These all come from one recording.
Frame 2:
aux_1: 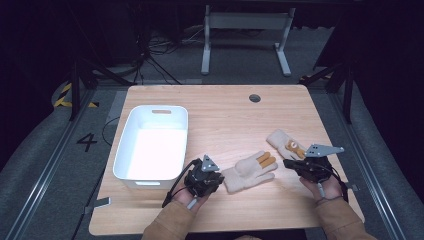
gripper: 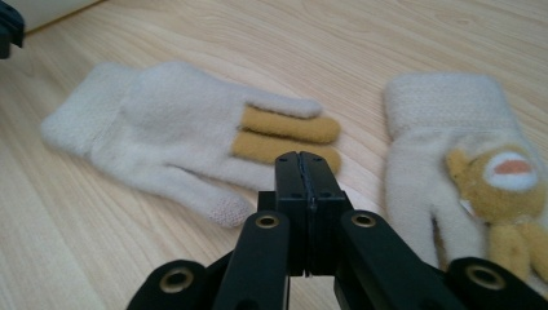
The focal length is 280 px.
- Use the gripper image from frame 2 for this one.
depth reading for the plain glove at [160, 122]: 18 centimeters.
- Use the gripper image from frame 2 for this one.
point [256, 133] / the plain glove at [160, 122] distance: 6 centimeters.
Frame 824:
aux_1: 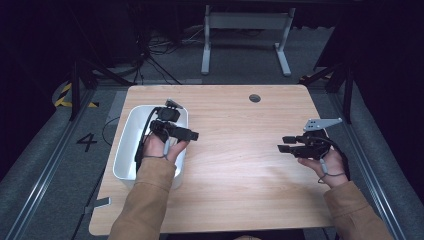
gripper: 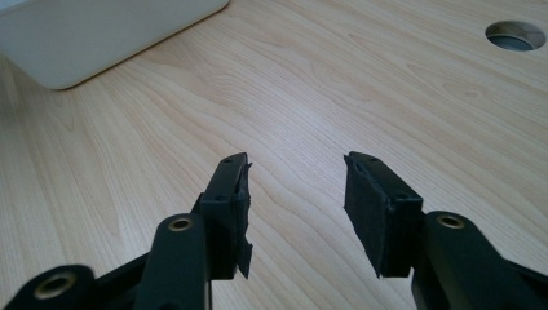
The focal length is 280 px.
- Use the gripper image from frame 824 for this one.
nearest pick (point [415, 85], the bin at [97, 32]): Point [415, 85].
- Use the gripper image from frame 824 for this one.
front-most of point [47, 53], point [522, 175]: Point [522, 175].
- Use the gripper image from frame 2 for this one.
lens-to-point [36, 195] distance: 18 centimeters.
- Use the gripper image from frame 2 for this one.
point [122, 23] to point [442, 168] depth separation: 12 centimeters.
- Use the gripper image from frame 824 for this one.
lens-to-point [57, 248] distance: 21 centimeters.
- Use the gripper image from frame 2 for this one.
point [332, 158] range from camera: 17 centimeters.
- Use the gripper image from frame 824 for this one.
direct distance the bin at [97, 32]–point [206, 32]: 12 centimeters.
